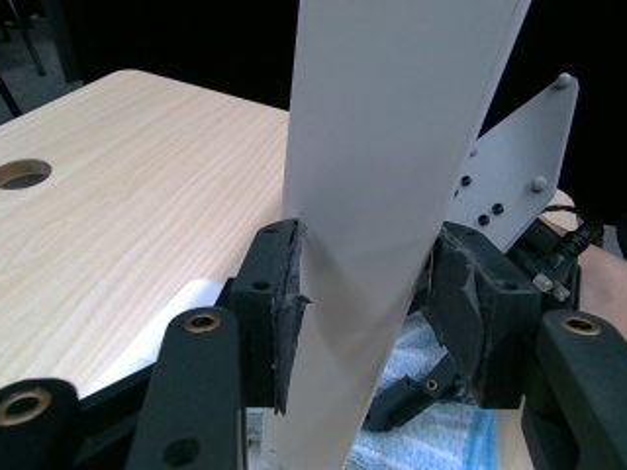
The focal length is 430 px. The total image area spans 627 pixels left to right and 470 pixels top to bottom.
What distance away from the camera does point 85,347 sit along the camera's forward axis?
0.281m

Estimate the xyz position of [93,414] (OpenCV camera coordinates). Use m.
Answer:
(-0.032, 0.026, 0.062)

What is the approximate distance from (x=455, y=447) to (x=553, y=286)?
0.405ft

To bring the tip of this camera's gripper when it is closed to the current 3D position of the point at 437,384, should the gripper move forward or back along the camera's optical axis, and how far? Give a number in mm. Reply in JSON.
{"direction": "forward", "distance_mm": 99}

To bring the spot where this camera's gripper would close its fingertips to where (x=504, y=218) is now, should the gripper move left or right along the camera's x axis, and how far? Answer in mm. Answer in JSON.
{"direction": "right", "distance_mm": 66}

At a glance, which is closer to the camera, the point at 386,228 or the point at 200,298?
the point at 386,228

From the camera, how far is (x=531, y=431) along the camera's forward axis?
6.8cm

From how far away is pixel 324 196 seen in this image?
10.6cm

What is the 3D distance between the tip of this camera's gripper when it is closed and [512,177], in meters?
0.101

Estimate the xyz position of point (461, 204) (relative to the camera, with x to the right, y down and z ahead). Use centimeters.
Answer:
(6.7, -1.4, 18.9)

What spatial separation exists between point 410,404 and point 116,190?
12.64 inches

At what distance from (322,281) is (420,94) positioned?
0.209ft

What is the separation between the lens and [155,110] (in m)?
0.518

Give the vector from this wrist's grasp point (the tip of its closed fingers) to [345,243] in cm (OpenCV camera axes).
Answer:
(-0.6, -0.5, 0.0)

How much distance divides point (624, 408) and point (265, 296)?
0.174 feet

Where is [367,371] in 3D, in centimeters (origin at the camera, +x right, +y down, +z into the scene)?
(1.9, 4.8, 15.0)

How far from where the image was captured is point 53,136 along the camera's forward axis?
45.9 centimetres

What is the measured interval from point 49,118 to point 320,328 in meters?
0.479

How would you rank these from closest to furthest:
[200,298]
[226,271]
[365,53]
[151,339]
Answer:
[365,53] < [151,339] < [200,298] < [226,271]

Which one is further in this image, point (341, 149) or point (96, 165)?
point (96, 165)

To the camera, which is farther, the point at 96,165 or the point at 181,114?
the point at 181,114

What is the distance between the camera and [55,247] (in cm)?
34.2

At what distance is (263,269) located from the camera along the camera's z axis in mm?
82

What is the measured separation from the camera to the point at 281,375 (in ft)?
0.261

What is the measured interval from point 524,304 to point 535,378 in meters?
0.012

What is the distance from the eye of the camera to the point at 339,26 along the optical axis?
8.4cm

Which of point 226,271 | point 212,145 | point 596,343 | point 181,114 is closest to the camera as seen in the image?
point 596,343
